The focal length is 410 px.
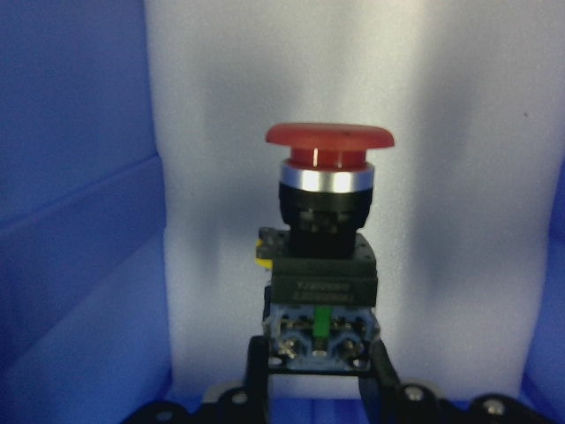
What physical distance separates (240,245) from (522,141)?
128 mm

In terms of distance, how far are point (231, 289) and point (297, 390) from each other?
64mm

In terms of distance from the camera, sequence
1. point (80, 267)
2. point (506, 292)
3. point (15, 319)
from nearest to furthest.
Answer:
point (15, 319), point (80, 267), point (506, 292)

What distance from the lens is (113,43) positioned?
0.460 ft

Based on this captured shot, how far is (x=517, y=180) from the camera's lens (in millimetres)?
175

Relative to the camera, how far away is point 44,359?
10.8 cm

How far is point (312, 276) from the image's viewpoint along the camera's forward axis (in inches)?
5.00

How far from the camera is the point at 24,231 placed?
0.10m

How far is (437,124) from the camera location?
0.17m

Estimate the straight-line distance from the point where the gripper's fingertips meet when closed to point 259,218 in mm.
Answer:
65

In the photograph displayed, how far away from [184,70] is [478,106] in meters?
0.12

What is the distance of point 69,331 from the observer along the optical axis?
119mm

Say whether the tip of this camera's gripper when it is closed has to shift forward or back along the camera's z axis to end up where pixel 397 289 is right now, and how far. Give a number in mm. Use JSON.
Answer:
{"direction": "forward", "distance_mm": 32}

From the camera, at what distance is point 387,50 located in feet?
0.54

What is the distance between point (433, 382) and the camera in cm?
20.5

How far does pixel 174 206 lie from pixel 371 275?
0.10 metres

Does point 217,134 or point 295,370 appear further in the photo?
point 217,134

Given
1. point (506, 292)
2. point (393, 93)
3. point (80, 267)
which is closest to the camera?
point (80, 267)

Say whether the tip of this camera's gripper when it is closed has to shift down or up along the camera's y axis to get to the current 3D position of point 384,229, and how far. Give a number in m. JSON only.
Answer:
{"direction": "up", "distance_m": 0.050}

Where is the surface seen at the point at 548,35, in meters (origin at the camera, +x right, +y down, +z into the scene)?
(0.103, -0.069, 0.158)

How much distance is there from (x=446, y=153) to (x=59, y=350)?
15.7 centimetres

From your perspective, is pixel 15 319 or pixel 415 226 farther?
pixel 415 226

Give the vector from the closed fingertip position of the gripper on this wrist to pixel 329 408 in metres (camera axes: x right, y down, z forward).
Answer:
(0.011, 0.040, 0.045)

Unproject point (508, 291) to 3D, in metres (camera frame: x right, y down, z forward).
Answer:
(0.103, 0.036, 0.189)

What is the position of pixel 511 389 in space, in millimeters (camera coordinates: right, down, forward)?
(113, 89, 203)

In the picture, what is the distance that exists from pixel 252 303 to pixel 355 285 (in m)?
0.08

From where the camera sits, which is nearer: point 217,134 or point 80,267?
point 80,267
